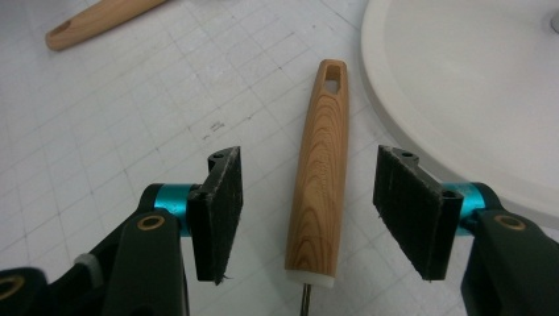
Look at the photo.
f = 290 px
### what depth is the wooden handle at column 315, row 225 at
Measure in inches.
Roughly 4.6in.

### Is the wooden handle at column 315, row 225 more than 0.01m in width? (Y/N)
Y

